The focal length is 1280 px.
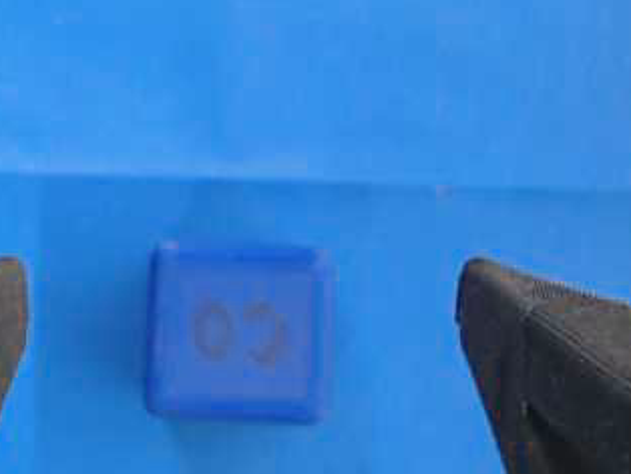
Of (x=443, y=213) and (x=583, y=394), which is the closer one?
(x=583, y=394)

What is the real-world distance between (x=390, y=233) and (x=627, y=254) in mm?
60

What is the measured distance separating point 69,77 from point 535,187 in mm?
120

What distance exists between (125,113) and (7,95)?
0.030m

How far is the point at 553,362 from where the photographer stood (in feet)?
0.422

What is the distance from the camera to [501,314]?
147 millimetres

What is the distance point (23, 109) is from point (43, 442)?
83 millimetres

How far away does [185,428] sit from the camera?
315 mm

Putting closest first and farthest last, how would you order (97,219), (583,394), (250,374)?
(583,394)
(250,374)
(97,219)

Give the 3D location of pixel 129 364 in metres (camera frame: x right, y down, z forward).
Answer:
(-0.046, 0.032, 0.315)

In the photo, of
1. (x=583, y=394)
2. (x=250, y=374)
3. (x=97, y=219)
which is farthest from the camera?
(x=97, y=219)

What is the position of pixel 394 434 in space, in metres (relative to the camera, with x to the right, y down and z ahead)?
(0.020, 0.049, 0.319)

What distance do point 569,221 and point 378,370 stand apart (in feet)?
0.199

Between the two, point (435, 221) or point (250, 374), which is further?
point (435, 221)

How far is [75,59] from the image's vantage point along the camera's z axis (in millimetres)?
318

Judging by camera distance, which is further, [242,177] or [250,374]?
[242,177]

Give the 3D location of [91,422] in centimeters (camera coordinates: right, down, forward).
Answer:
(-5.5, 4.6, 31.3)

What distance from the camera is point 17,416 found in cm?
31.2

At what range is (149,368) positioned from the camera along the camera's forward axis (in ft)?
0.904

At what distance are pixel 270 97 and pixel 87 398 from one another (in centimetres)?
8.8

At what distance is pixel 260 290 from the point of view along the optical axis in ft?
0.909

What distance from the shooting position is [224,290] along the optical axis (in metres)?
0.276

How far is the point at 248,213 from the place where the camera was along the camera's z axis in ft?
1.049
